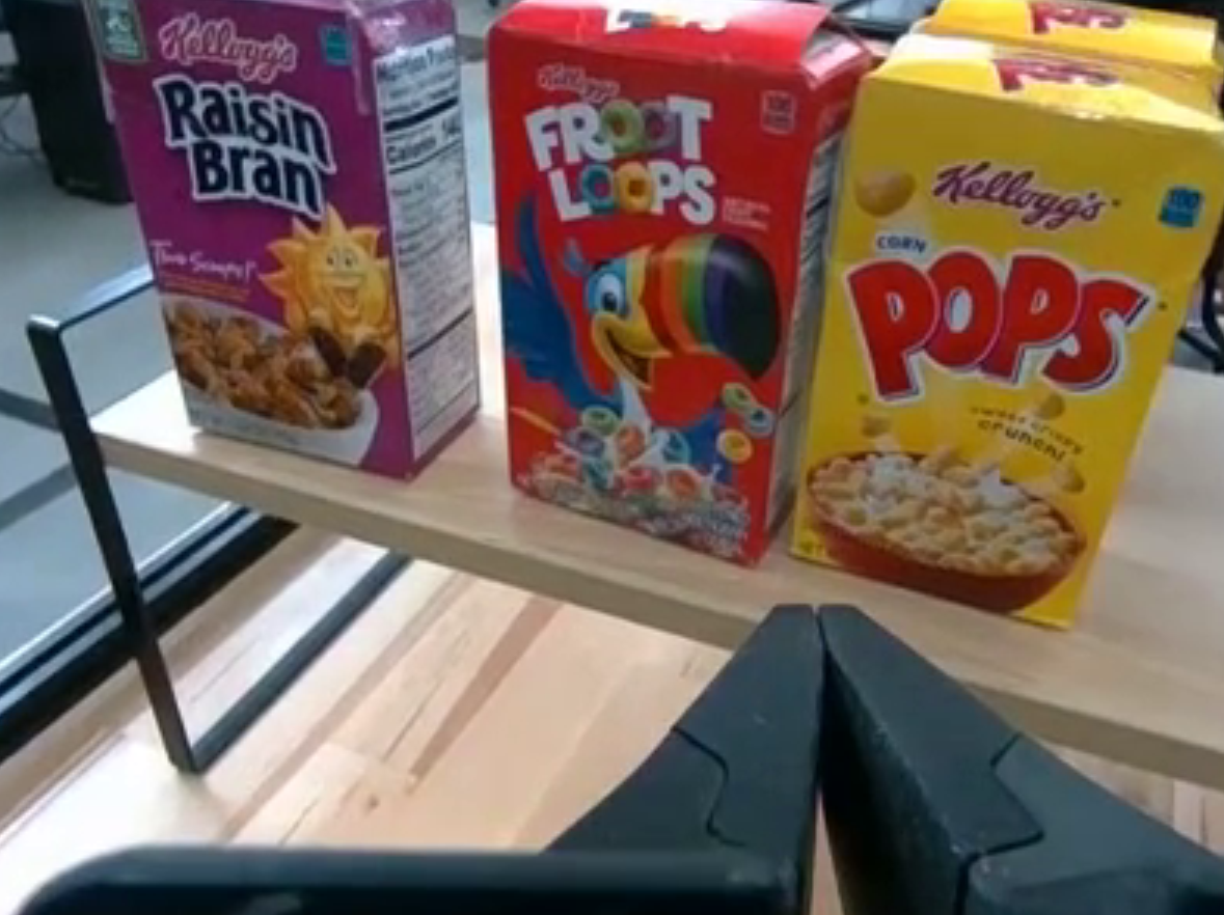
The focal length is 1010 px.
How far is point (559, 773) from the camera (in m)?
0.379
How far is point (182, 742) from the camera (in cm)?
35.8
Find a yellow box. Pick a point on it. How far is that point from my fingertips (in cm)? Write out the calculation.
Where the fingertips would meet: at (826, 654), depth ≈ 11.0 cm
Yellow box: at (1041, 163), depth ≈ 19.4 cm
Forward = object depth - fingertip depth = 19.4 - 11.0 = 8.4 cm
Right of the fingertips ≈ 5.0 cm
Down from the fingertips ≈ -8.0 cm
Distance = sqrt(forward^2 + right^2 + down^2) = sqrt(8.4^2 + 5.0^2 + (-8.0)^2) = 12.6 cm
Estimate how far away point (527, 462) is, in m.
0.266
